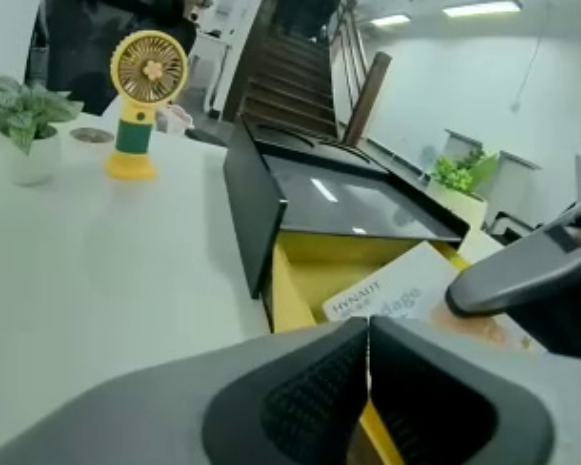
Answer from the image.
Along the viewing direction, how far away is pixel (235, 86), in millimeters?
approx. 2648mm

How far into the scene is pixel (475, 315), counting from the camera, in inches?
approx. 5.5in

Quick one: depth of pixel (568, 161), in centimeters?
approx. 176.4cm

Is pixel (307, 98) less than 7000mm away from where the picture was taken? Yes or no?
yes

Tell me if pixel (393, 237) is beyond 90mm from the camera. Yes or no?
yes

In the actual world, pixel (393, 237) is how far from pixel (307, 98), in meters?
approx. 3.694m

